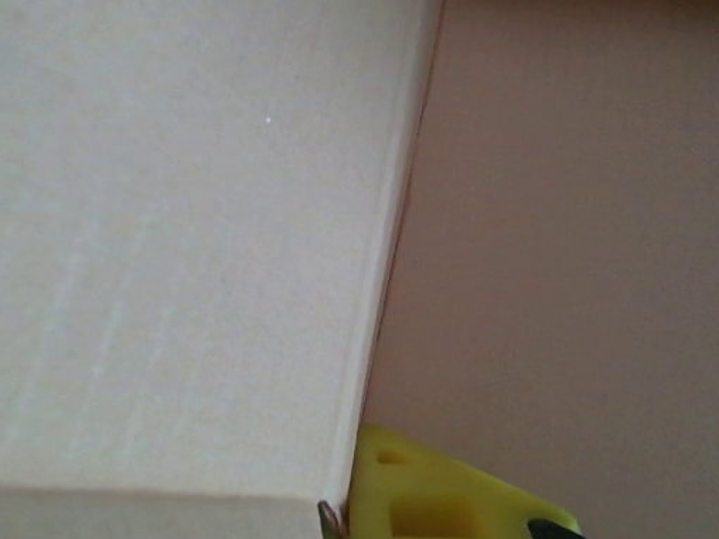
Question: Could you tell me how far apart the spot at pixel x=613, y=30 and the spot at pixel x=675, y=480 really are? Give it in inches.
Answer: Roughly 3.6 inches.

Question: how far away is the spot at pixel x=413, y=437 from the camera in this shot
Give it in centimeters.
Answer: Roughly 9.9 centimeters.

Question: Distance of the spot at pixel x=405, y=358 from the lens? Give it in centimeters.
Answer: Roughly 10.3 centimeters.

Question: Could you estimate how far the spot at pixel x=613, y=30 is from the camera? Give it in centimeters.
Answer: Roughly 11.9 centimeters.

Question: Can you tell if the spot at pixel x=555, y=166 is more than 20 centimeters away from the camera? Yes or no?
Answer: No.

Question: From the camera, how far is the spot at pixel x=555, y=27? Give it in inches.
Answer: Roughly 4.7 inches.

